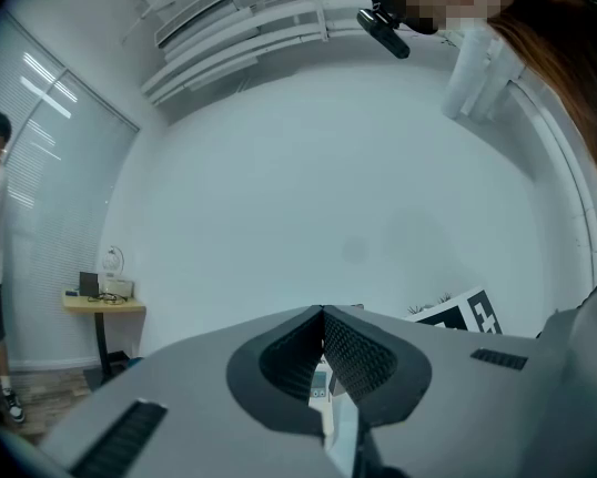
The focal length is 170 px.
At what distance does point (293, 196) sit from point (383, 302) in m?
0.620

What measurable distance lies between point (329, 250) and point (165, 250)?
1120mm

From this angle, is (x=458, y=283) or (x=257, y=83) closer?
(x=458, y=283)

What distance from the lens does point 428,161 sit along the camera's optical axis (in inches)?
24.57

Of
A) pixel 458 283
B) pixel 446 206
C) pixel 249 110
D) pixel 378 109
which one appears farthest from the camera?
pixel 249 110

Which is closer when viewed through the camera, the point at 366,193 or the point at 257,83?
the point at 366,193

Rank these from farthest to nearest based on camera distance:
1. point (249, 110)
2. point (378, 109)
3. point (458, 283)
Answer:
point (249, 110) > point (378, 109) > point (458, 283)

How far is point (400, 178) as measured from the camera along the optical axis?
65.9 cm

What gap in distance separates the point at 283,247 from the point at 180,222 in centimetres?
81.0

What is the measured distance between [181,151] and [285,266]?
147.3 centimetres

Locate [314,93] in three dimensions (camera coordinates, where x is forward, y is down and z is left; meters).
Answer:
(0.945, -1.037, -0.088)

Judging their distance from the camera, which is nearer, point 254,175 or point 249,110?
point 254,175

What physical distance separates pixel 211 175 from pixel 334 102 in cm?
95.6

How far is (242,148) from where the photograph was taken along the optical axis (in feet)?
3.313

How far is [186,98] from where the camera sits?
158.6 cm

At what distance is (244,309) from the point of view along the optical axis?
0.772 metres

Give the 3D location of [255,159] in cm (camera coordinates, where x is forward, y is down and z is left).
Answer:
(94.5, -47.9, 26.8)

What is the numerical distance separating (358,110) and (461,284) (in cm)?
107.7

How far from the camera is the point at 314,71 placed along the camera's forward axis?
1.022 metres

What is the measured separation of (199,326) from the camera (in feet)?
2.764

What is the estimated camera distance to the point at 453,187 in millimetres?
565

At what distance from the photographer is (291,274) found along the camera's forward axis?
732 mm

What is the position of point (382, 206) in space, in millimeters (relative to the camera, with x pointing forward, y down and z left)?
(662, -138, -363)
